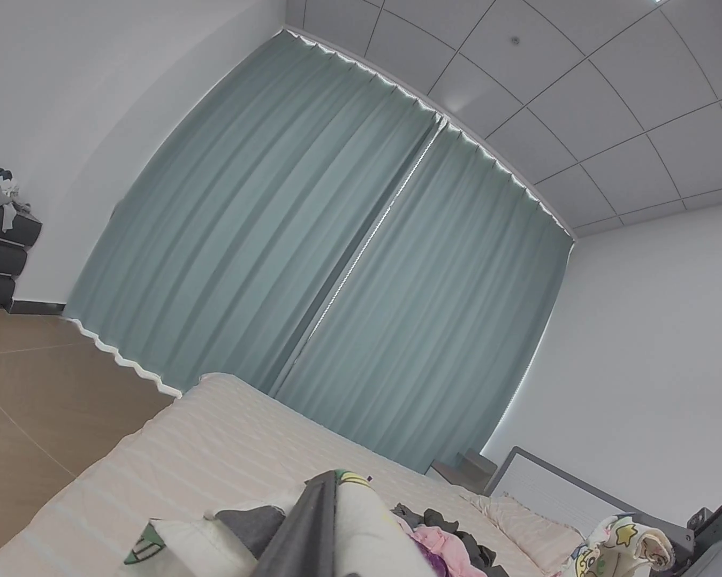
**Can you tell how far the spot at pixel <331, 152> is from the camera in m?**
~1.86 m

**How far is the spot at pixel <106, 417> from me, looking through this camera in m?**
~0.84 m

**From this vantage point, how far off is the spot at pixel <219, 162> in m?**
~1.67 m

**the spot at pixel <523, 351> further than 1.4 m from cam**
yes

**How much further from the lens than the spot at pixel <339, 462> is the spot at pixel <220, 129> in m?**
~0.73 m

**In this image, is the spot at pixel <394, 478> over 1.8 m away from the camera?**
no

**Please compute the straight-line distance between the spot at pixel <394, 478> and the spot at pixel <339, 462>. In m, please.**
~0.35 m

